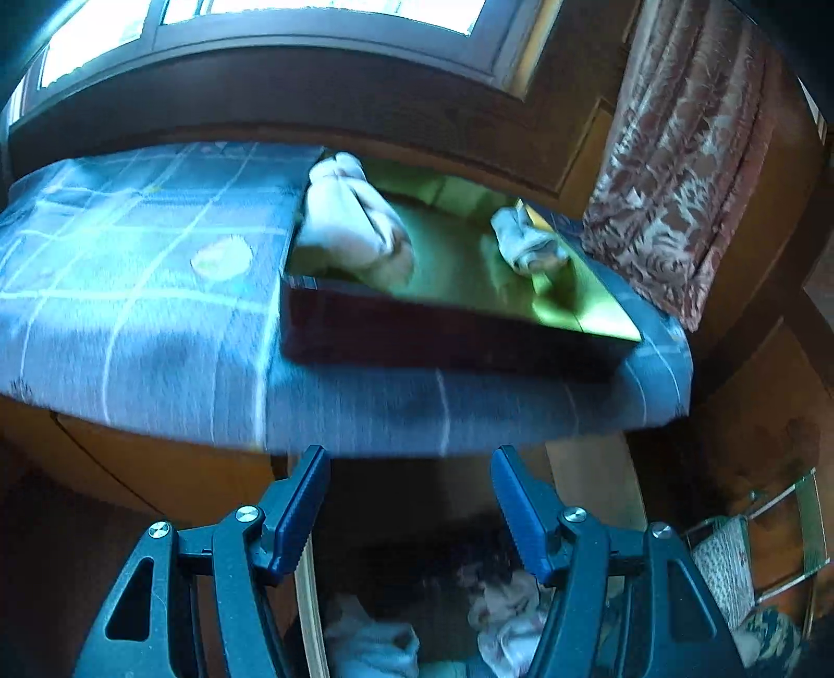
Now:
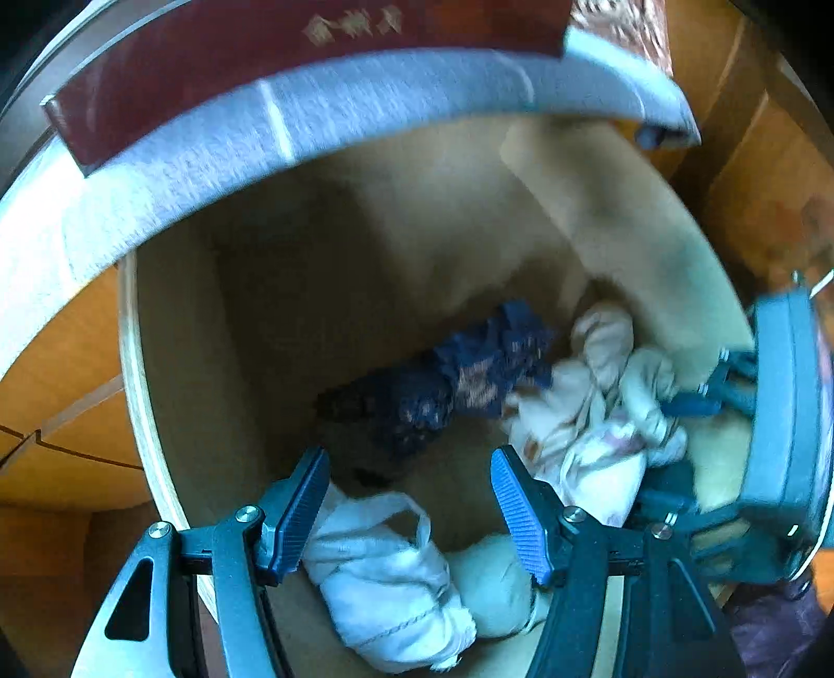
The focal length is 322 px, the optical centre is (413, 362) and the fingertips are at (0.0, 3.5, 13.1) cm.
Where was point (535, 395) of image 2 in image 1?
[497, 586]
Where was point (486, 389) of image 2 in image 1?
[471, 578]
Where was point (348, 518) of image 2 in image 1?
[370, 630]
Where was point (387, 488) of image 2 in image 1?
[395, 619]
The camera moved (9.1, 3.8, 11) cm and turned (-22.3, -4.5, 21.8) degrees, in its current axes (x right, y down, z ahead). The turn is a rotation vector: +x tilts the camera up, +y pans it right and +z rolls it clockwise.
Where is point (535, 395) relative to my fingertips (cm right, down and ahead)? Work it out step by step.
Same point in image 1: (497, 586)
Lens distortion: too large to triangulate
Estimated depth ≈ 21.3 cm
Right of the camera ≈ 8.5 cm
Down from the camera ≈ 2.3 cm
Offset = (right, down, depth) − fingertips = (8.5, 2.3, 21.3) − (0.0, 3.5, 13.1) = (8.5, -1.2, 8.2) cm
Between the fingers? no
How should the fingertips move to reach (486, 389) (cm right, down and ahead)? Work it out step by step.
Same point in image 1: (471, 578)
Lens distortion: too large to triangulate
Estimated depth ≈ 20.8 cm
Right of the camera = (x − centre x) × depth ÷ focal length = (486 − 413) × 20.8 ÷ 322 = 4.7 cm
Down from the camera = (y − centre y) × depth ÷ focal length = (389 − 362) × 20.8 ÷ 322 = 1.7 cm
Offset = (right, down, depth) − fingertips = (4.7, 1.7, 20.8) − (0.0, 3.5, 13.1) = (4.7, -1.8, 7.7) cm
Between the fingers? no
